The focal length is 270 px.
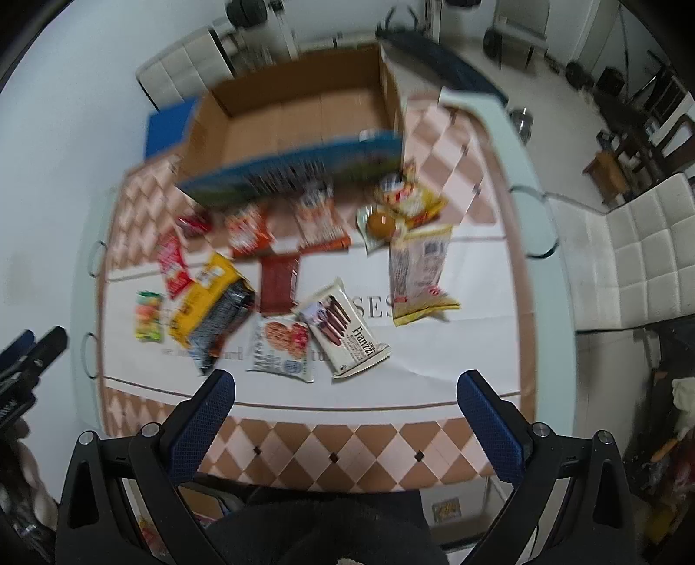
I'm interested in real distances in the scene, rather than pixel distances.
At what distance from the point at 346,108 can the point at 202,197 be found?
11.42 inches

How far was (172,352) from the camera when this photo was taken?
1.134 ft

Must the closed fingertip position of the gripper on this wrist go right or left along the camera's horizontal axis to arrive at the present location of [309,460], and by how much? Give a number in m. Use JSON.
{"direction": "left", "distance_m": 0.052}

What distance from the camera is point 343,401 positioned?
31.2cm

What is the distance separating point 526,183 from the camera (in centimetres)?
33.1

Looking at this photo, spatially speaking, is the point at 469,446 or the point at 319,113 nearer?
the point at 469,446

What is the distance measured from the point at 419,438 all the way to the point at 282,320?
234 mm

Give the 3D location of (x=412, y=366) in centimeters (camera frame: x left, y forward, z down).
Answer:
(-7.9, 31.0, 8.9)

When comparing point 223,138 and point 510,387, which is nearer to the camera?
point 510,387

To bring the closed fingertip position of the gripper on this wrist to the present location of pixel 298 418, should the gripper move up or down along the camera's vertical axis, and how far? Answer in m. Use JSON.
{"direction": "down", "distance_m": 0.125}

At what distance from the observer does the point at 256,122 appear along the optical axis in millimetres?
416

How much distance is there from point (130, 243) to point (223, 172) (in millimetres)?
313

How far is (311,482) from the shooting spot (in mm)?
297

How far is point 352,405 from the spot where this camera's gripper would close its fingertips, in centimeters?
20.8

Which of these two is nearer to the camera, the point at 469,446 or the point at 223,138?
the point at 469,446

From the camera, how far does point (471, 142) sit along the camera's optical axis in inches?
13.58

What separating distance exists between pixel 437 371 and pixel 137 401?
0.509 meters

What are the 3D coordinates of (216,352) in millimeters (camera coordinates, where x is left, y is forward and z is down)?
(184, 335, 82)

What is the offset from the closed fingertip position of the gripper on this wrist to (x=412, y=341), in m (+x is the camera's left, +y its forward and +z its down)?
(-0.077, 0.187, 0.022)

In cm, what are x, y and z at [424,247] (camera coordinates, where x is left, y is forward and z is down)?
(-9.3, 31.2, -5.6)

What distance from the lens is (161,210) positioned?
405 mm

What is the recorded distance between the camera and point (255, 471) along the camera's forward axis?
30.7 cm

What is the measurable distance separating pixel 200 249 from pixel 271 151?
200 mm

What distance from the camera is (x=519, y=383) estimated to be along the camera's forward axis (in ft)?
0.945

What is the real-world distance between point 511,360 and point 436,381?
0.107 m
